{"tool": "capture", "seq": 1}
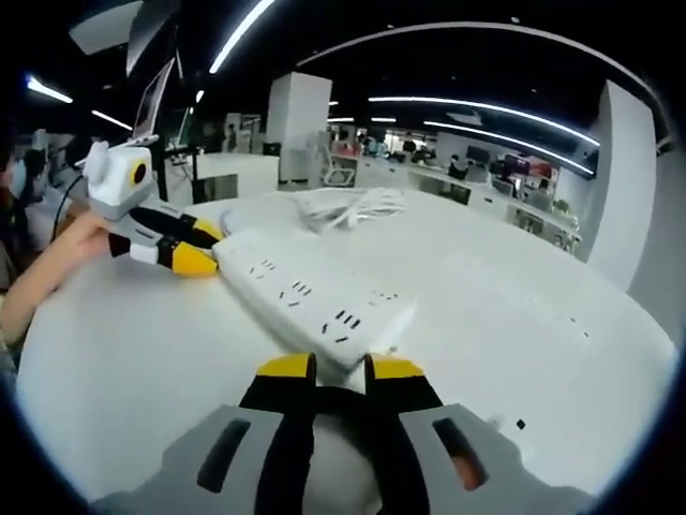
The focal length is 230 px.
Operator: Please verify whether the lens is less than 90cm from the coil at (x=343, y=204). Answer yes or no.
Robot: Yes.
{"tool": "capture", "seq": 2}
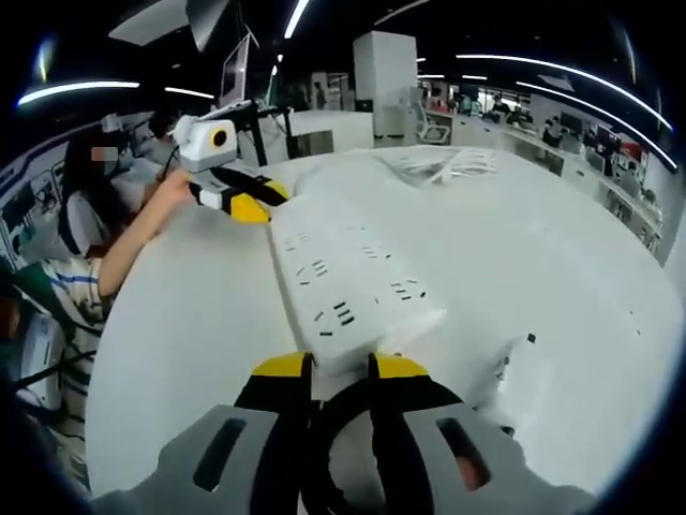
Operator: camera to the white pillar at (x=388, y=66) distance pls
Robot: I'd say 301.8cm.
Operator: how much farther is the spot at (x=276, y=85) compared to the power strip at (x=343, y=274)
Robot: By about 92.7cm.
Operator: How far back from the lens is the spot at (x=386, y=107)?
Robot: Somewhere near 347.2cm.
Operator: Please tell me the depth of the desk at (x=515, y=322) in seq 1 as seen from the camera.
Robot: Its depth is about 19.9cm.
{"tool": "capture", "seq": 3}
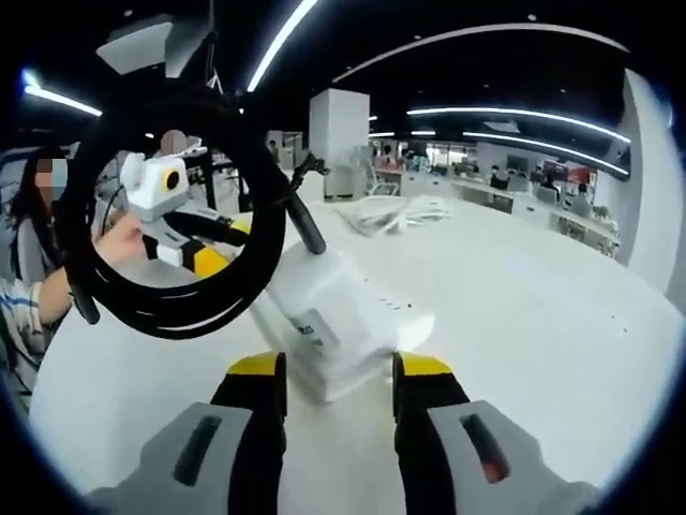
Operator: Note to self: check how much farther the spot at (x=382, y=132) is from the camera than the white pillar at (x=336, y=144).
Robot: About 94.5cm.
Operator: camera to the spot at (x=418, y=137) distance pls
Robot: It's about 475.9cm away.
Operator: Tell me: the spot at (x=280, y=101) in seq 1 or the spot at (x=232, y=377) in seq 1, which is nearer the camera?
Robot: The spot at (x=232, y=377) in seq 1 is closer.
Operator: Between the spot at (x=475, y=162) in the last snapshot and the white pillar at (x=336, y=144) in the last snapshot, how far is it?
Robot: They're about 298.6cm apart.
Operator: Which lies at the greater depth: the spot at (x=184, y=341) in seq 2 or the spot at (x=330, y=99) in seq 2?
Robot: The spot at (x=330, y=99) in seq 2.
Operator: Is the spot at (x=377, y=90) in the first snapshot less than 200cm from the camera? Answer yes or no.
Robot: No.
